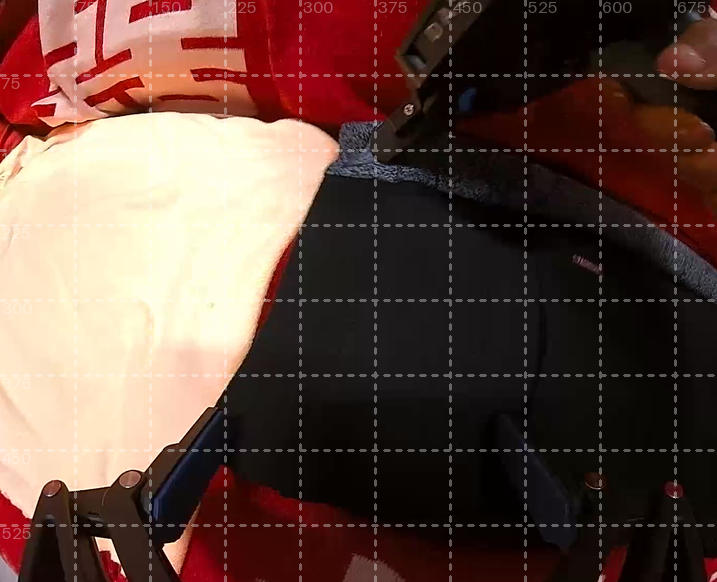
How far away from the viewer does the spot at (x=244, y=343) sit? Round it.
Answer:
About 13 cm.
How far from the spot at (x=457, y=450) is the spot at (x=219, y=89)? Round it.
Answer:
I get 31 cm.
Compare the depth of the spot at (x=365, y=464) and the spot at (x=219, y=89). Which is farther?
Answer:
The spot at (x=219, y=89) is farther.
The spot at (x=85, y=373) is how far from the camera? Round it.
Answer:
I'd estimate 12 cm.
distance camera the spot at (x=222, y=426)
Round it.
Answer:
It's roughly 11 cm from the lens.
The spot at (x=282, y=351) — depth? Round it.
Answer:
The depth is 14 cm.
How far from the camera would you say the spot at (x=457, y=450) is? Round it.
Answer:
It's 12 cm away.
